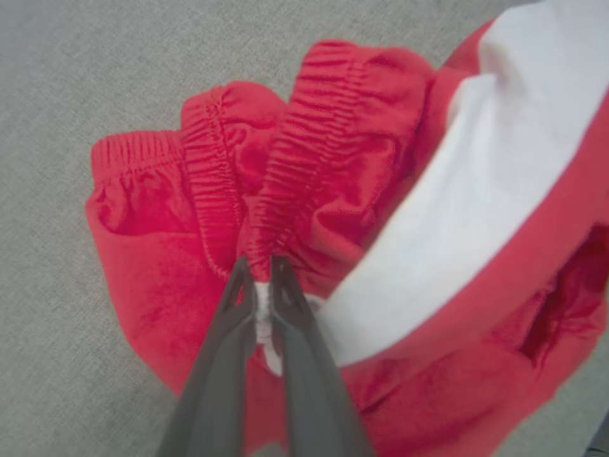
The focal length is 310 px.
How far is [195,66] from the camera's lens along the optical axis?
15.6cm

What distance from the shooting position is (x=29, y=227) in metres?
0.123

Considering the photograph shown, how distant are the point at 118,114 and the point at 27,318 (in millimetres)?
101

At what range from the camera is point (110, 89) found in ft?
0.481

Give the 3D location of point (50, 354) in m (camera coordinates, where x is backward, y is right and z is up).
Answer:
(-0.111, -0.103, -0.051)

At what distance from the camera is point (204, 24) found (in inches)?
6.48

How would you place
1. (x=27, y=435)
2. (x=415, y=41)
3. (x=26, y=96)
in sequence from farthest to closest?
(x=415, y=41) > (x=26, y=96) > (x=27, y=435)

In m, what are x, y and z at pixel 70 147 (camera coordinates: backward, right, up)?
(-0.135, -0.110, 0.039)

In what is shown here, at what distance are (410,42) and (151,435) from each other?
0.751 ft

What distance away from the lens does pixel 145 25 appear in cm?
16.1

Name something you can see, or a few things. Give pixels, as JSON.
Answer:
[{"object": "elastic waistband", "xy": [307, 140]}]

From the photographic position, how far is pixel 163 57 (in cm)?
15.6

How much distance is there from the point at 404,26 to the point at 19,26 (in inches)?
8.45

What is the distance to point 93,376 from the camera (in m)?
0.112

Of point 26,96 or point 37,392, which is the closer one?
point 37,392

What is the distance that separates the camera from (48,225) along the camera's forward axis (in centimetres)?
12.4

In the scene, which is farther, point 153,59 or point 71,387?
point 153,59

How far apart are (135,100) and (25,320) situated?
111mm
